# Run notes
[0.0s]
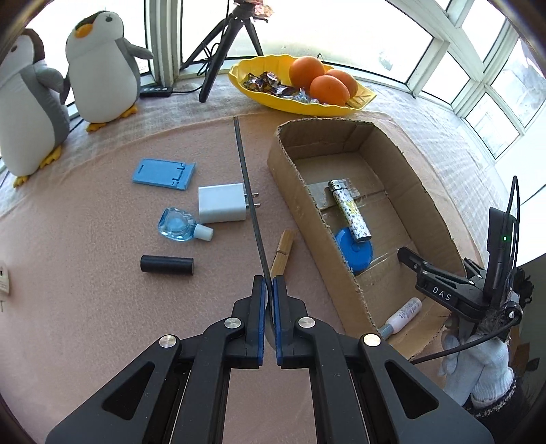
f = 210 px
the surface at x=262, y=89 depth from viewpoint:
11 inches
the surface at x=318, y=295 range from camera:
8 inches
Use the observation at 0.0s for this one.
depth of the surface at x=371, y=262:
9 inches
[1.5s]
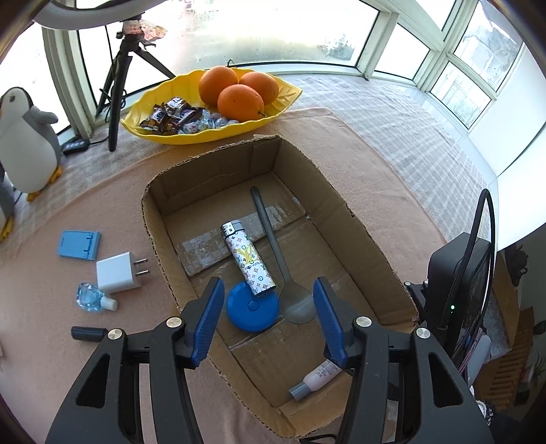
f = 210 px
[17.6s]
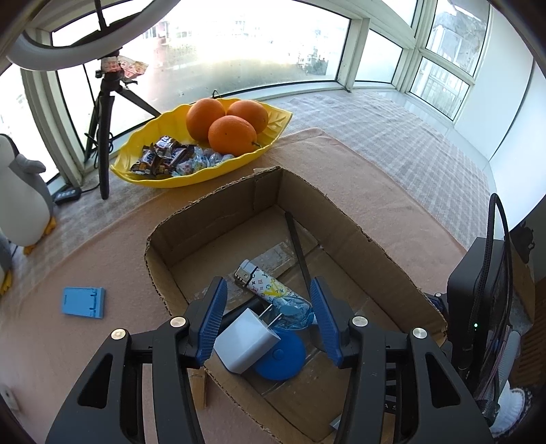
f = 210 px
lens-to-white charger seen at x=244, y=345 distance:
6 inches
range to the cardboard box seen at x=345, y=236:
8 inches
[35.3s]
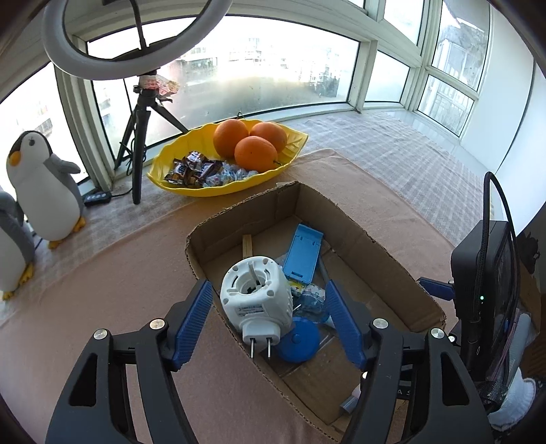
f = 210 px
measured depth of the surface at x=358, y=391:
6 inches
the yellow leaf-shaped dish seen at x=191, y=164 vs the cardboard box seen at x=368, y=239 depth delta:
4 inches
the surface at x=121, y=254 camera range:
10 inches
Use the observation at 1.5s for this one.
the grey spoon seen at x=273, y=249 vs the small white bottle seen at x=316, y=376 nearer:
The small white bottle
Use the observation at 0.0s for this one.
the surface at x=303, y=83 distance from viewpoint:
13 inches
